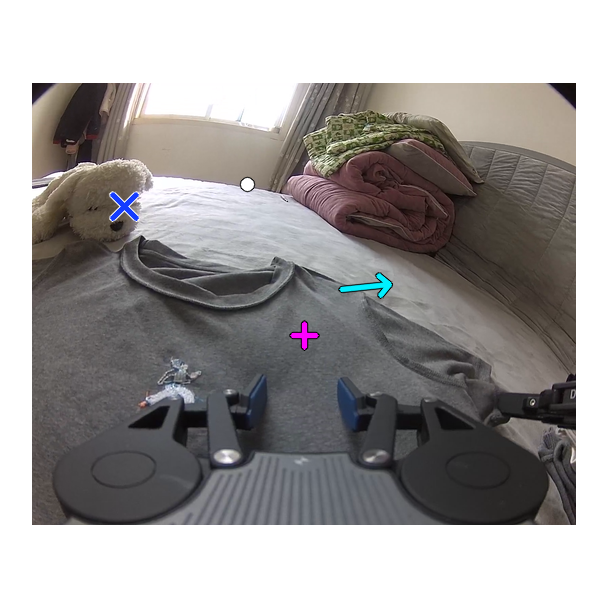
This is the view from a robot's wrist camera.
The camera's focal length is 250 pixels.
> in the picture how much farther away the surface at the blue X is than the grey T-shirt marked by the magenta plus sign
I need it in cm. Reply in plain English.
I'd say 5.2 cm.
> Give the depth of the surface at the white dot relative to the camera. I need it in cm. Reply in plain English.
It's 196.1 cm away.
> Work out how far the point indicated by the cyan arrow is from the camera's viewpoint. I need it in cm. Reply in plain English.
Estimated at 40.7 cm.
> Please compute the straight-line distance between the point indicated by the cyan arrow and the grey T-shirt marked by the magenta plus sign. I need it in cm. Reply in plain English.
Best guess: 25.6 cm.
